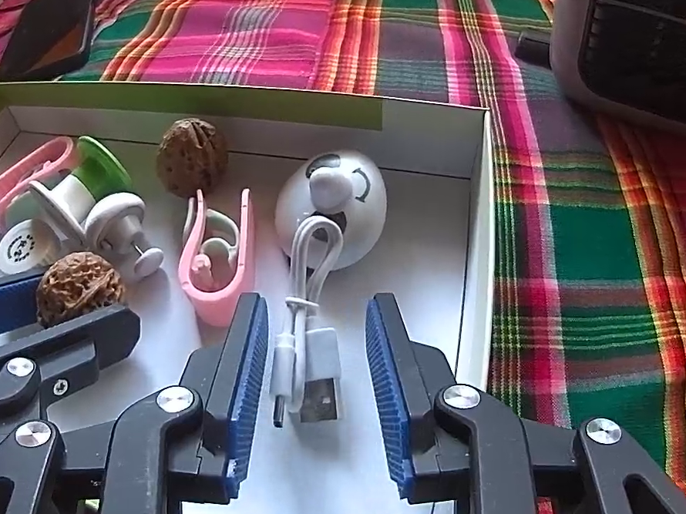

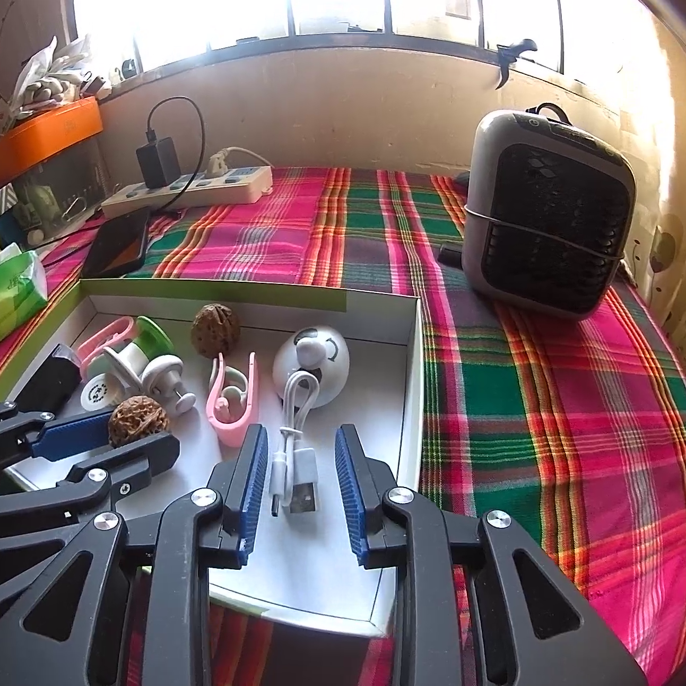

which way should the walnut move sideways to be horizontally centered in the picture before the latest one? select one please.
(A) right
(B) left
A
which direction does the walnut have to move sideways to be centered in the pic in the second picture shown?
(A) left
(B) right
B
